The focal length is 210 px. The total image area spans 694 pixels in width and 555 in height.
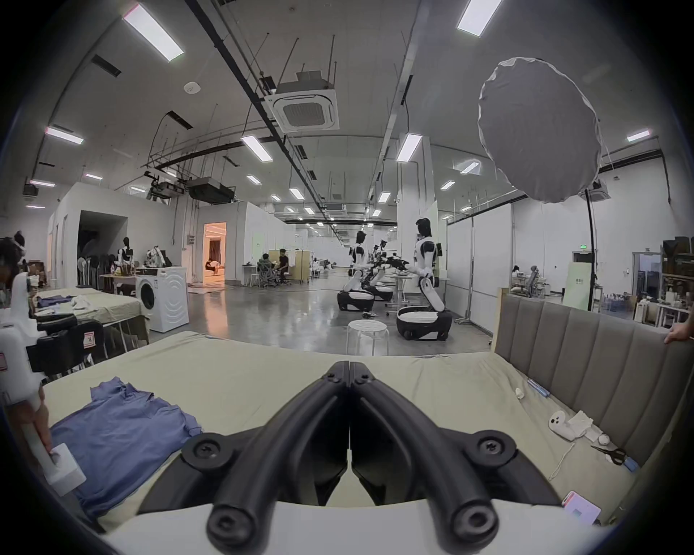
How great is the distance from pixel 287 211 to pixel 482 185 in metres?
8.554

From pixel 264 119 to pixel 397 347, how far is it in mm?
4413

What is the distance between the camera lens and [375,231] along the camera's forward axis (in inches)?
310.28

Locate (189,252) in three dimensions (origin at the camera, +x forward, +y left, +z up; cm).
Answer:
(636.6, 601.0, 98.7)

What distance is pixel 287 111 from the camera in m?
2.411

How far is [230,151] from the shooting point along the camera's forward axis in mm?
5948

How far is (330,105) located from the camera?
7.736ft

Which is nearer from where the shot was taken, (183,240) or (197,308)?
(197,308)

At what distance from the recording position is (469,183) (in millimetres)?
7243

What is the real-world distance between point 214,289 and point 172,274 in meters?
4.166

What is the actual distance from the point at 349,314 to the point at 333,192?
6978mm

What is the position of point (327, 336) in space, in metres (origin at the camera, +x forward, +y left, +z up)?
(2.637, 0.260, -0.780)

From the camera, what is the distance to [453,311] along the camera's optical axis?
12.097 feet

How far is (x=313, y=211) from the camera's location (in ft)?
26.674

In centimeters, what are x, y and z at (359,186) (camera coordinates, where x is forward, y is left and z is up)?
(844.9, -52.9, 400.9)

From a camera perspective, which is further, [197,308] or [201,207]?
[201,207]

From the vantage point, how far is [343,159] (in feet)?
23.061

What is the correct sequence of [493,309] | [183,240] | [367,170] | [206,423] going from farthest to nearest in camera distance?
[367,170] > [183,240] > [493,309] > [206,423]

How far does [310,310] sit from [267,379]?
3.358m

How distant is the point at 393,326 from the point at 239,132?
5908 mm

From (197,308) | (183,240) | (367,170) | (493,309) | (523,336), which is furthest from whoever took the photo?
(367,170)

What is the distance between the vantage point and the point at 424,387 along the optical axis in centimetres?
70.7
